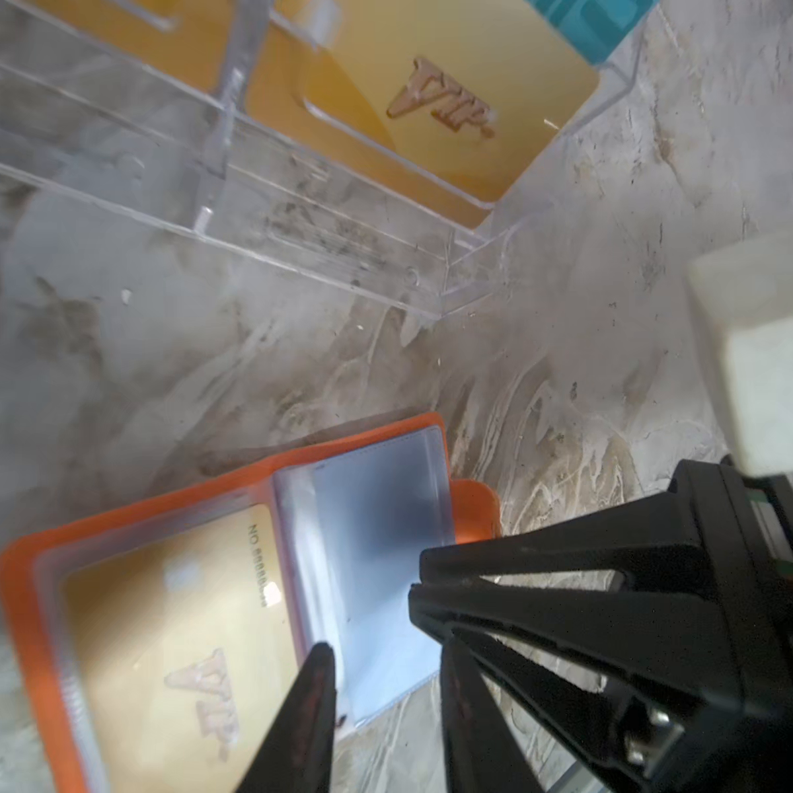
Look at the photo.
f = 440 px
Prompt: Q: how far are the fingertips from the gold credit card at column 172, row 652?
(a) 3.4 cm (b) 13.5 cm (c) 6.8 cm
Response: c

